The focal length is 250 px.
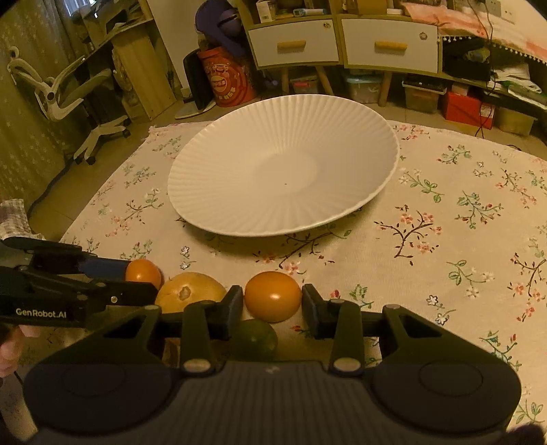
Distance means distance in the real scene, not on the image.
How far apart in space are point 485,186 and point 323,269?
0.610ft

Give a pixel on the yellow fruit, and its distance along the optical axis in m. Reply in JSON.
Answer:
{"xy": [190, 291], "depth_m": 0.146}

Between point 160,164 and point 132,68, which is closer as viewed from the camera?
point 160,164

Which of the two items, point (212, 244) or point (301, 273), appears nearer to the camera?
point (301, 273)

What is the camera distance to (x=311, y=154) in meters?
0.249

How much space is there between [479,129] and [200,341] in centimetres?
115.1

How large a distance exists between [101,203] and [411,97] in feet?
3.591

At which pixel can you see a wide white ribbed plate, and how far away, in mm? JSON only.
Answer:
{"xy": [205, 164], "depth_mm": 251}

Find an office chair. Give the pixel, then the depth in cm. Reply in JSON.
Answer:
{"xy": [86, 87], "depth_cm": 110.6}

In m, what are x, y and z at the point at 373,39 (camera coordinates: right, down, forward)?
(0.374, -0.707, 0.679)

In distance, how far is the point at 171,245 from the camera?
0.227 m

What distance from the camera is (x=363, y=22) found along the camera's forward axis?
637 mm

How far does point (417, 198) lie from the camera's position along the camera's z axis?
0.192 m

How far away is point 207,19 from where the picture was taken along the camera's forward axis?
0.817 metres

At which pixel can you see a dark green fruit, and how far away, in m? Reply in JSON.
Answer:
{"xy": [255, 337], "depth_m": 0.137}

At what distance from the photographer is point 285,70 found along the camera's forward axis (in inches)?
37.90

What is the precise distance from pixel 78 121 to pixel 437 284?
7.333 ft

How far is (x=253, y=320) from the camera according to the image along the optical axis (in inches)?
5.74

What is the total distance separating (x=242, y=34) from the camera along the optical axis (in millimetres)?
913

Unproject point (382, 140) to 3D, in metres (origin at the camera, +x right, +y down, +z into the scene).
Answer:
(0.098, -0.081, 0.199)

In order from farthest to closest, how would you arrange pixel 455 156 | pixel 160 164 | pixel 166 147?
pixel 166 147 → pixel 160 164 → pixel 455 156
